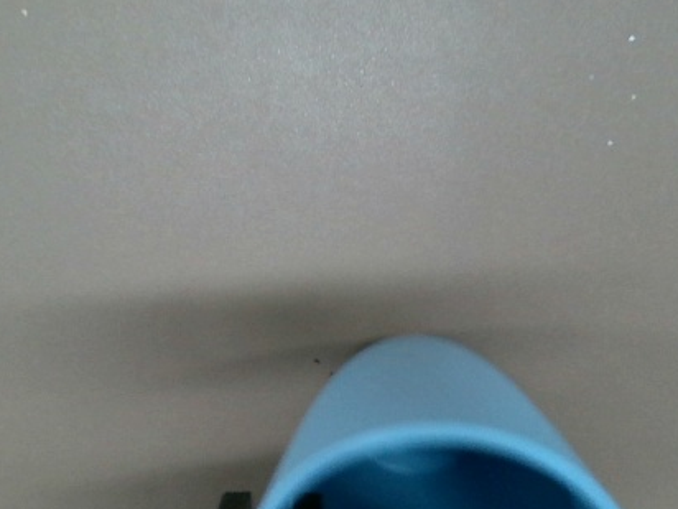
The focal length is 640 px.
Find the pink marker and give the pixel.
I'd need a view that shows the pink marker, and this one doesn't.

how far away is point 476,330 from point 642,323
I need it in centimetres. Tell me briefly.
Looks like 5.6 centimeters.

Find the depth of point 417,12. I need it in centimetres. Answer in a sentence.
It's 19.8 centimeters away.

